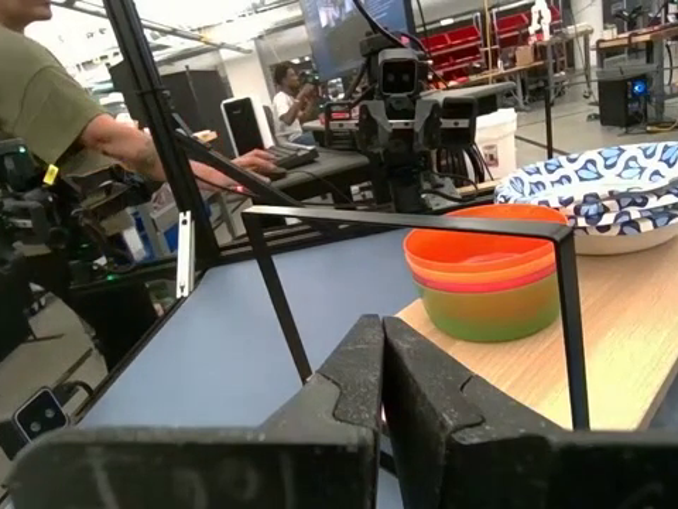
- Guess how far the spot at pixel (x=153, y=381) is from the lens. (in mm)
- I'd say 484mm.
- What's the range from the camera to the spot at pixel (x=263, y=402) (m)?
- The camera is 0.40m from the spot at pixel (x=263, y=402).
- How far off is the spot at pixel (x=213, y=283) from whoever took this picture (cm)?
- It's roughly 72cm from the lens.
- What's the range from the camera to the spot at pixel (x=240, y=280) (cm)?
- Looks like 71cm.
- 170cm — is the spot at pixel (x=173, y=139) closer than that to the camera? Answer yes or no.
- yes
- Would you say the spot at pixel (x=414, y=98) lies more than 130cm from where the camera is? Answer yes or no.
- no
